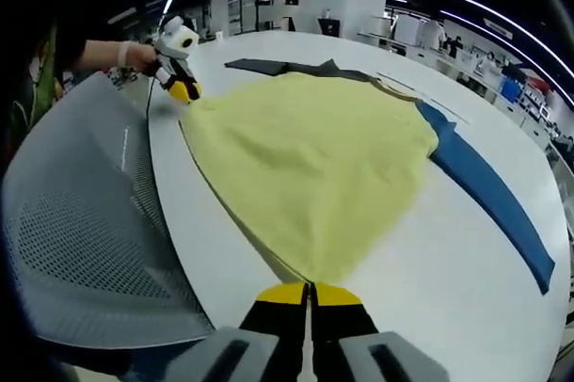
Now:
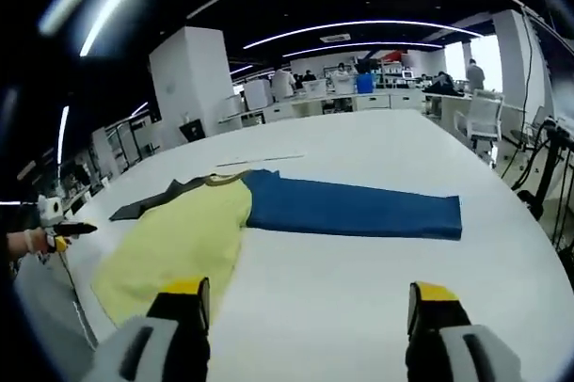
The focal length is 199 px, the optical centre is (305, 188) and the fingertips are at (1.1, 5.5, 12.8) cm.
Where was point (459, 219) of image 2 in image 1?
[548, 280]
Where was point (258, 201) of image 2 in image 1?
[443, 144]
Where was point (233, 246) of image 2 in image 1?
[419, 169]
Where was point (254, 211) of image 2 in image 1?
[439, 150]
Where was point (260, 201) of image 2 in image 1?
[444, 145]
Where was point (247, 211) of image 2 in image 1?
[434, 145]
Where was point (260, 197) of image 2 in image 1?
[444, 140]
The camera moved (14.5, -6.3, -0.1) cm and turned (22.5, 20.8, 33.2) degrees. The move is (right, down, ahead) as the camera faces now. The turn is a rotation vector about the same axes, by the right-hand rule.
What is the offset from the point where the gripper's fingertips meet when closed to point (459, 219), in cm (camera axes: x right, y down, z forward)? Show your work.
Same point in image 1: (548, 280)
Lens distortion: too large to triangulate
Depth: about 19.4 cm
Right of the camera: about 19.5 cm
Down from the camera: about 4.0 cm
Offset = (right, down, depth) - fingertips = (19.5, 4.0, 19.4) - (1.1, 5.5, 12.8) = (18.4, -1.5, 6.6) cm
Would closing now pinch that exact spot? no
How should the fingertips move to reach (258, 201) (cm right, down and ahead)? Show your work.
Same point in image 1: (443, 144)
Lens distortion: too large to triangulate
Depth: about 32.7 cm
Right of the camera: about -8.0 cm
Down from the camera: about 2.3 cm
Offset = (right, down, depth) - fingertips = (-8.0, 2.3, 32.7) - (1.1, 5.5, 12.8) = (-9.1, -3.2, 19.9) cm
Would closing now pinch that exact spot? no
